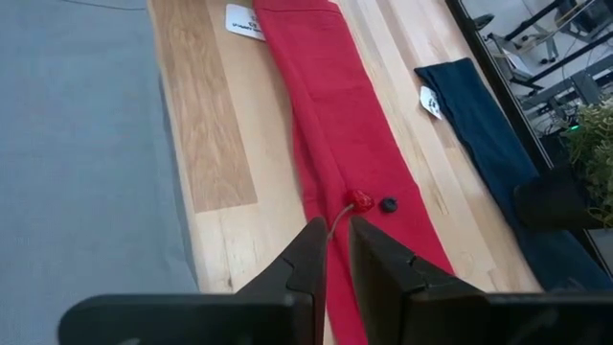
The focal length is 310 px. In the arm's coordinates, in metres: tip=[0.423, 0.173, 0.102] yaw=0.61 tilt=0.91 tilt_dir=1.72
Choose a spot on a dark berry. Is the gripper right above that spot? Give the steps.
Dark berry: at (389, 203)
Where the gripper would land: (234, 267)
Offset right in the picture ≈ 0.137 m
Offset up in the picture ≈ 0.064 m
Picture right, in the arm's axes = (cos(yaw), sin(yaw)) = (cos(0.61), sin(0.61)) = (0.820, 0.573)
Picture up, in the arm's axes = (-sin(yaw), cos(yaw)) = (-0.573, 0.820)
Move = offset right · picture right + offset up · picture up = 0.137 · (0.820, 0.573) + 0.064 · (-0.573, 0.820) = (0.076, 0.131) m
Target = tip + move = (0.423, 0.173) + (0.076, 0.131) = (0.499, 0.304) m
Distance to move = √(0.076² + 0.131²) = 0.151 m
Lined up (within 0.02 m)? 0.151 ≥ 0.02, so no
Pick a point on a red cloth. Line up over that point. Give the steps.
Red cloth: at (334, 114)
Where the gripper would land: (234, 267)
Offset right in the picture ≈ 0.081 m
Offset up in the picture ≈ 0.144 m
Picture right, in the arm's axes = (cos(yaw), sin(yaw)) = (cos(0.61), sin(0.61)) = (0.820, 0.573)
Picture up, in the arm's axes = (-sin(yaw), cos(yaw)) = (-0.573, 0.820)
Move = offset right · picture right + offset up · picture up = 0.081 · (0.820, 0.573) + 0.144 · (-0.573, 0.820) = (-0.016, 0.164) m
Target = tip + move = (0.423, 0.173) + (-0.016, 0.164) = (0.407, 0.337) m
Distance to move = √((-0.016)² + 0.164²) = 0.165 m
Lined up before moving (within 0.02 m)? 0.165 ≥ 0.02, so no
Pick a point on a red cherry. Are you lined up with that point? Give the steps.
Red cherry: at (362, 199)
Where the gripper would land: (234, 267)
Offset right in the picture ≈ 0.096 m
Offset up in the picture ≈ 0.057 m
Picture right, in the arm's axes = (cos(yaw), sin(yaw)) = (cos(0.61), sin(0.61)) = (0.820, 0.573)
Picture up, in the arm's axes = (-sin(yaw), cos(yaw)) = (-0.573, 0.820)
Move = offset right · picture right + offset up · picture up = 0.096 · (0.820, 0.573) + 0.057 · (-0.573, 0.820) = (0.046, 0.102) m
Target = tip + move = (0.423, 0.173) + (0.046, 0.102) = (0.469, 0.275) m
Distance to move = √(0.046² + 0.102²) = 0.112 m
Lined up (within 0.02 m)? 0.112 ≥ 0.02, so no
